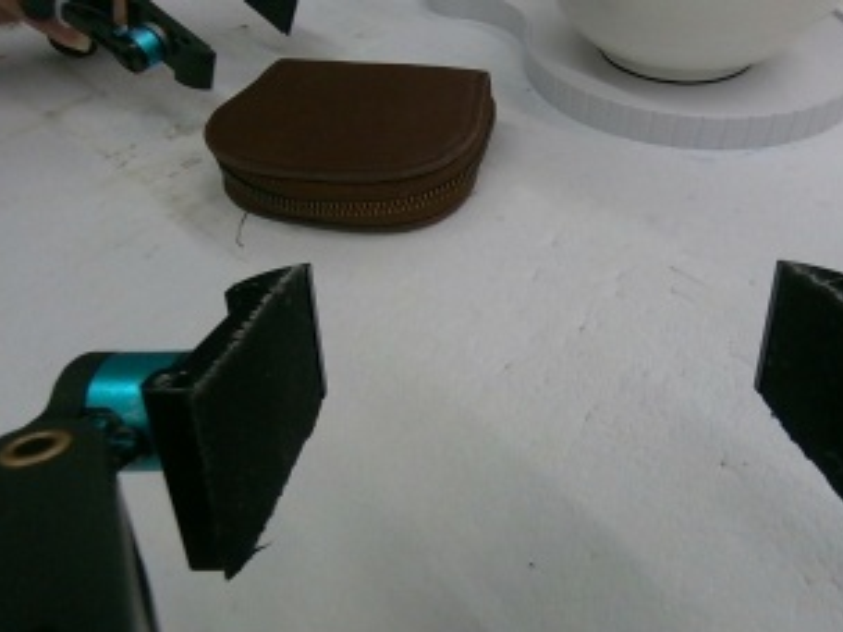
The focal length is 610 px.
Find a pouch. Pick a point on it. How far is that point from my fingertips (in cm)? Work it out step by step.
Where the fingertips would meet: at (540, 367), depth ~ 11.2 cm
Pouch: at (348, 142), depth ~ 21.7 cm
Ahead = object depth - fingertip depth = 21.7 - 11.2 = 10.5 cm
Right of the fingertips ~ -6.1 cm
Down from the fingertips ~ -7.5 cm
Distance = sqrt(ahead**2 + right**2 + down**2) = sqrt(10.5**2 + (-6.1)**2 + (-7.5)**2) = 14.3 cm
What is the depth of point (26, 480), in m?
0.060
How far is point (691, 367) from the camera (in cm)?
18.1
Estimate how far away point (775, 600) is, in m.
0.136
